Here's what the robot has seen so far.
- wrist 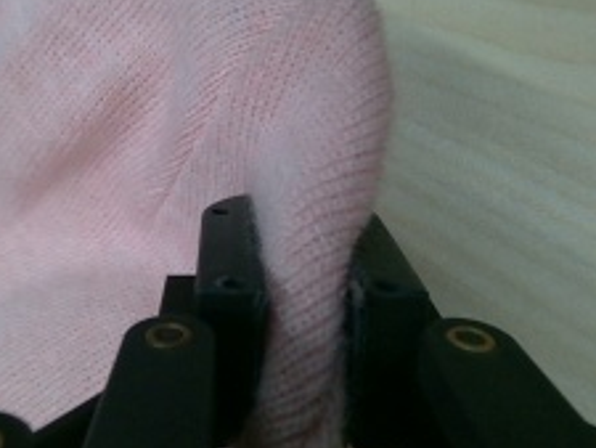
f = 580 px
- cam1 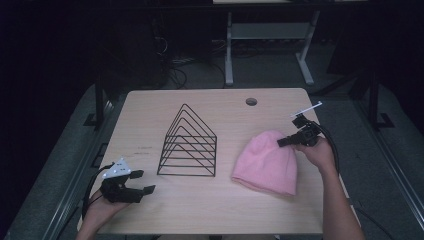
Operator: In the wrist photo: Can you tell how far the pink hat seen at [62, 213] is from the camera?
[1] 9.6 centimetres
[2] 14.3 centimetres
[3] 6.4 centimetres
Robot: 2
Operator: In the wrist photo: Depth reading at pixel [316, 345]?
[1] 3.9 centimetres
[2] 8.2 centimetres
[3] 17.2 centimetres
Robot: 2
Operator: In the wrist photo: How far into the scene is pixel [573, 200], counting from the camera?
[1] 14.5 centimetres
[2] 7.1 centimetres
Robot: 1
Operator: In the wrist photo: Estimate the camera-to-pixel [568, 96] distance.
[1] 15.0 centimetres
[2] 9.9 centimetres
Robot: 1
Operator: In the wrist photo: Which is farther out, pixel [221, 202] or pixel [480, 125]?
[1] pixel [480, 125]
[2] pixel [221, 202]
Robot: 1
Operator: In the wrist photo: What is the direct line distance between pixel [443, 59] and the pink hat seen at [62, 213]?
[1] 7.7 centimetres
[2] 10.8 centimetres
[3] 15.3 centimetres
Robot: 2
